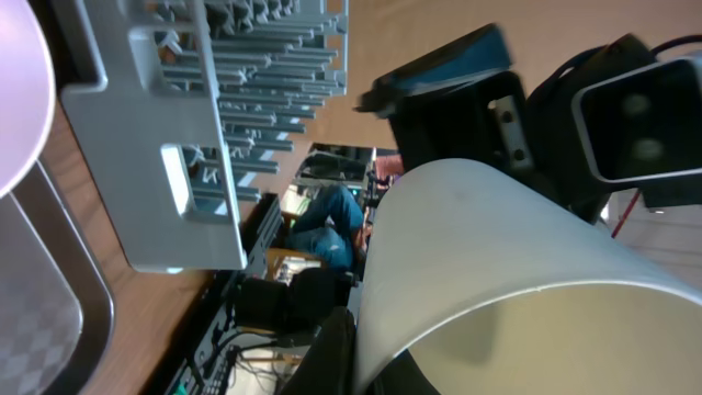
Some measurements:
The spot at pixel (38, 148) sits 0.160 metres from the camera.
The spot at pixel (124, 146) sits 0.235 metres from the camera.
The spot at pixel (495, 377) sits 0.124 metres from the camera.
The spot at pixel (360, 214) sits 2.129 metres from the camera.
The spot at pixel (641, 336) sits 0.099 metres from the camera.
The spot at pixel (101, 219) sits 0.263 metres from the camera.
